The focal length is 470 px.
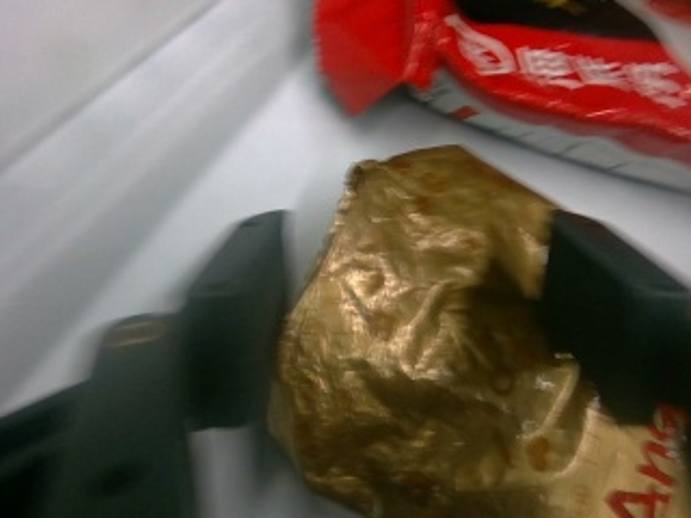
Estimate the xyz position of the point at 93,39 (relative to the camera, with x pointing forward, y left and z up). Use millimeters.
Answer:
(126, 64, 57)

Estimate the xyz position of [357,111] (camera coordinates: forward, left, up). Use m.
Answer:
(0.136, -0.004, 0.043)

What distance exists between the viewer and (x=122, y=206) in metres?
0.110

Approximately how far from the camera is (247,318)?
0.071 m

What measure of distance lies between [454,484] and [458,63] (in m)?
0.109

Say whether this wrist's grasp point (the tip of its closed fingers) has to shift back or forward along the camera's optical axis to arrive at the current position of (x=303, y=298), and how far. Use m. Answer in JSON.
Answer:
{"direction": "back", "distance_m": 0.028}

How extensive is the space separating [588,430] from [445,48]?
0.103 meters

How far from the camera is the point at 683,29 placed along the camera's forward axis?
172 mm

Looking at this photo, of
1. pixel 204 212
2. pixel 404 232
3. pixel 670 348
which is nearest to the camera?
pixel 670 348

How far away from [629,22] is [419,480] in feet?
0.604

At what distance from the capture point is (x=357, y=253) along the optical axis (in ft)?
0.276

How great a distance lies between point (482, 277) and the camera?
88 millimetres

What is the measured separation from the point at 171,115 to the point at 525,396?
10.9 cm

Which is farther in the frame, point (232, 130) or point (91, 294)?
point (232, 130)

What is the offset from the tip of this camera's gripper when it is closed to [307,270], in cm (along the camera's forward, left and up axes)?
(0.2, 2.2, -0.7)

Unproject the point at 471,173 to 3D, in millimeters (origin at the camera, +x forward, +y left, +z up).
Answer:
(104, -29, 19)

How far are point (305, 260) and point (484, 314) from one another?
4.6cm

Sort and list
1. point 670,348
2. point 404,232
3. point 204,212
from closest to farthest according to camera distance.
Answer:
point 670,348 < point 404,232 < point 204,212

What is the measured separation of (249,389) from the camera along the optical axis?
0.071 metres

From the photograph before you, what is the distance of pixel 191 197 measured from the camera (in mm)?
117

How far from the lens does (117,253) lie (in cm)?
10.5

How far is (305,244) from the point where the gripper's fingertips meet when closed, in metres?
0.027

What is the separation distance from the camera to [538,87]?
143 mm

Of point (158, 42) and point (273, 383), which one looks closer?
point (273, 383)

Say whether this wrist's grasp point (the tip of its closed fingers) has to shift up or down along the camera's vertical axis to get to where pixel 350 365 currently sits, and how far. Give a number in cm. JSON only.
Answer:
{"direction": "down", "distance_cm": 2.2}
